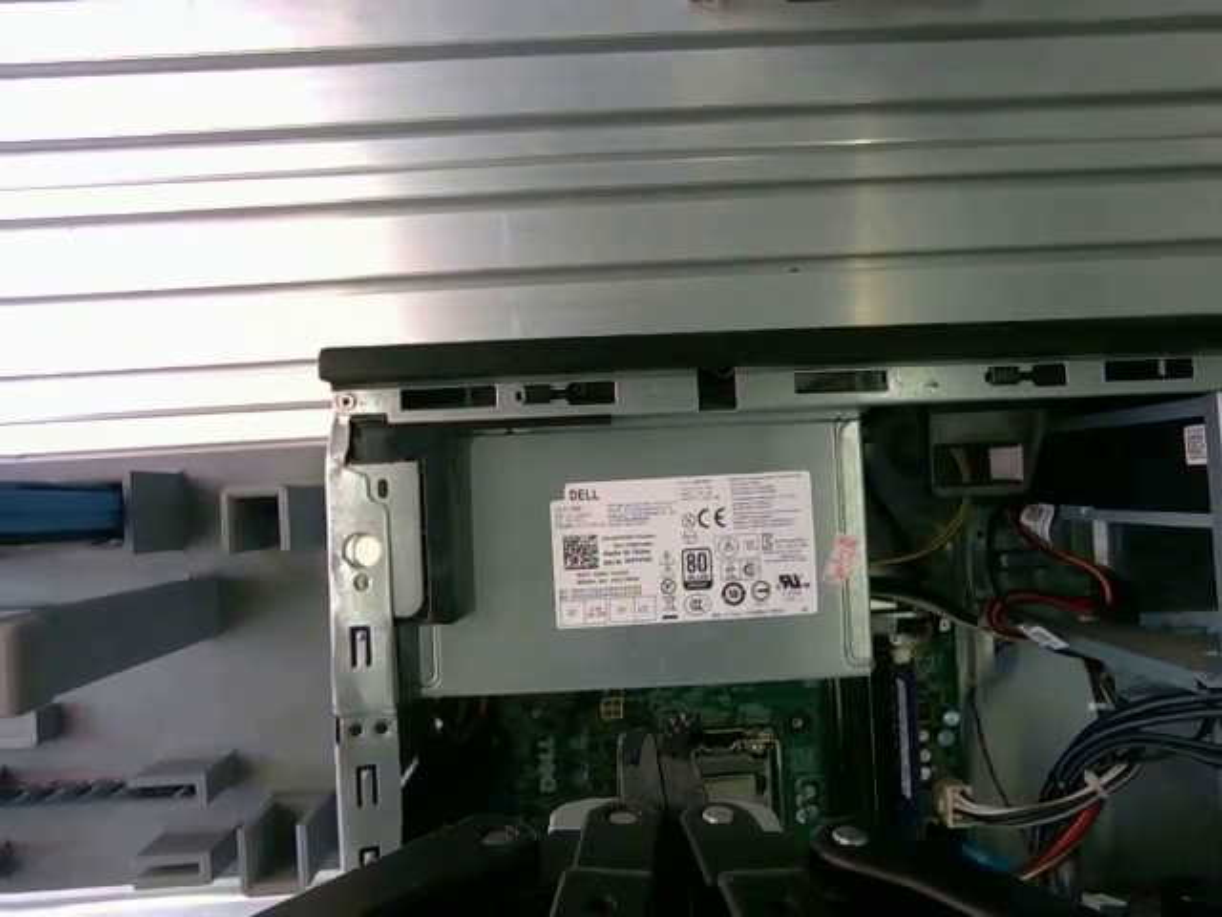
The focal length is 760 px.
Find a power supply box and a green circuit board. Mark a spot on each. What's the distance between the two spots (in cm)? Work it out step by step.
Power supply box: at (648, 564), depth ≈ 22.2 cm
Green circuit board: at (518, 736), depth ≈ 35.8 cm
Gap in the image plane ≈ 11.3 cm
Depth gap = 35.8 - 22.2 = 13.6 cm
Straight-line distance = sqrt(gap in the image plane^2 + depth gap^2) = sqrt(11.3^2 + 13.6^2) = 17.7 cm
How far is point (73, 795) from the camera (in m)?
0.345
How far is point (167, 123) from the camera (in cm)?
38.0
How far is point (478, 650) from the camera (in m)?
0.220
